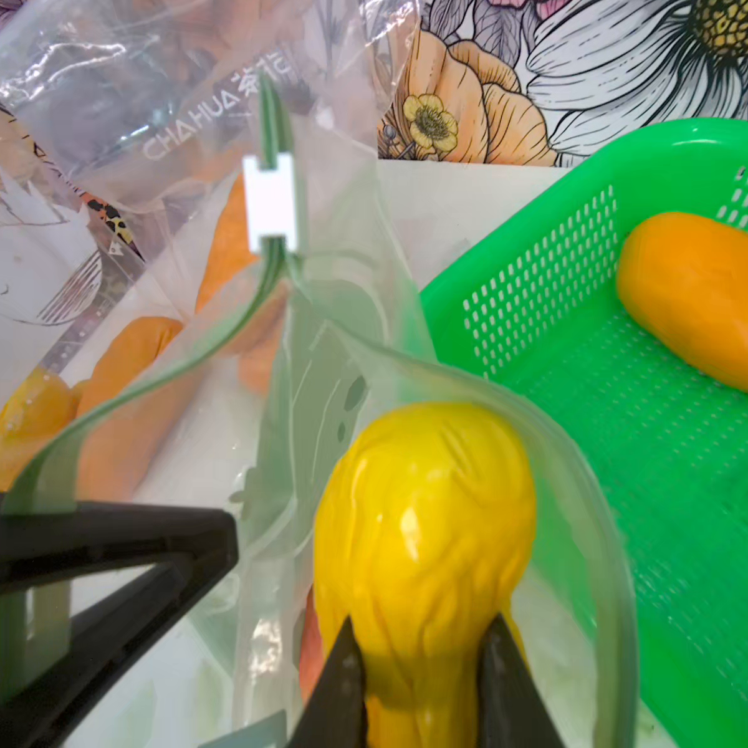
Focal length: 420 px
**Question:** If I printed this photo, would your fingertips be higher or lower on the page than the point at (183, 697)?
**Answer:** Higher.

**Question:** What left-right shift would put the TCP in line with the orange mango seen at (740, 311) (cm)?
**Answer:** Right 17.2 cm.

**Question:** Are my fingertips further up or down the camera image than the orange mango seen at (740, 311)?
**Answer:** Down.

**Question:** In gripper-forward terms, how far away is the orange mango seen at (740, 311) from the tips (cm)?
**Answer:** 16.1 cm.

